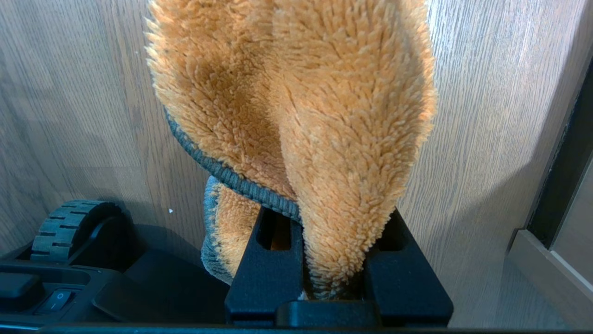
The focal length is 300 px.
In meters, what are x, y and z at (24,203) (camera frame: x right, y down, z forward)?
(-0.467, 0.061, 0.507)

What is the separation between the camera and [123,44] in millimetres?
387

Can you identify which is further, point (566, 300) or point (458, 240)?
point (458, 240)

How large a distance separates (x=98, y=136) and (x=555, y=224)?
0.70 m

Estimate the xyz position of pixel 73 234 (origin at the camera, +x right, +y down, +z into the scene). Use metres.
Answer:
(-0.285, 0.085, 0.377)

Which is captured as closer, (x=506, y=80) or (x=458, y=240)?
(x=506, y=80)

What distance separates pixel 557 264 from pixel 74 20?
73.2 centimetres

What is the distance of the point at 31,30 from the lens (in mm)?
386

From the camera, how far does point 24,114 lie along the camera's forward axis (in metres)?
0.44

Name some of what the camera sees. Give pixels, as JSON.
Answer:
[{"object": "cloth", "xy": [296, 116]}]

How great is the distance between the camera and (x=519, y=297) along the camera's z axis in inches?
22.47

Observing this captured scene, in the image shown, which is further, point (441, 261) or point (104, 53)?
point (441, 261)

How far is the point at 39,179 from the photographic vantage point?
1.589 ft

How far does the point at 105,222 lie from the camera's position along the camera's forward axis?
44.0 cm

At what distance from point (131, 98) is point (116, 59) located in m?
0.05

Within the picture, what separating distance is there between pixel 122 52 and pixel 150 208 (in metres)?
0.24

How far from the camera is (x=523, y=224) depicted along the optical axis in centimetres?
49.3

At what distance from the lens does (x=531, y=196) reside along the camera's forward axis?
0.47 metres
